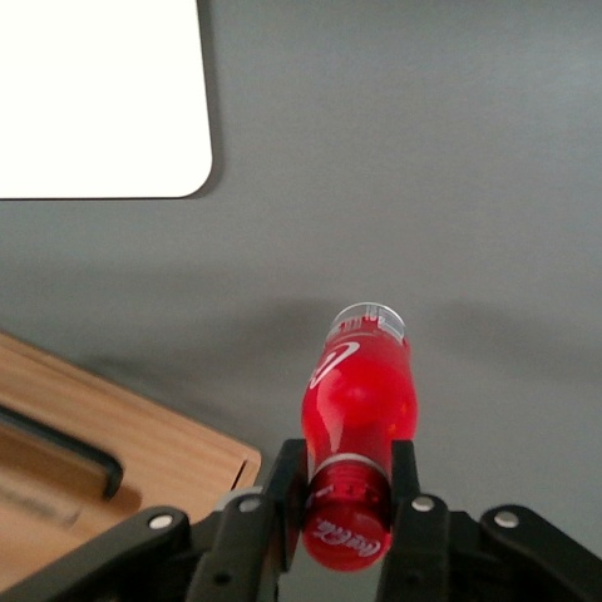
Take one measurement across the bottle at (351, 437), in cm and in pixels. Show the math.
Actual size ≈ 4.4 cm
Edges: (304, 437), (413, 437)
Size in pixels = 413 - 304 = 109 px
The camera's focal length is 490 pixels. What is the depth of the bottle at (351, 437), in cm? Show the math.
Depth = focal length * actual size / size in pixels = 490 * 4.4 / 109 = 19.8 cm
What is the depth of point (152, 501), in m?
0.38
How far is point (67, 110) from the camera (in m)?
0.41
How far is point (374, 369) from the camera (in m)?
0.20
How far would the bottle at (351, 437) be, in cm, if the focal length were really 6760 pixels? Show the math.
Depth = focal length * actual size / size in pixels = 6760 * 4.4 / 109 = 272.9 cm
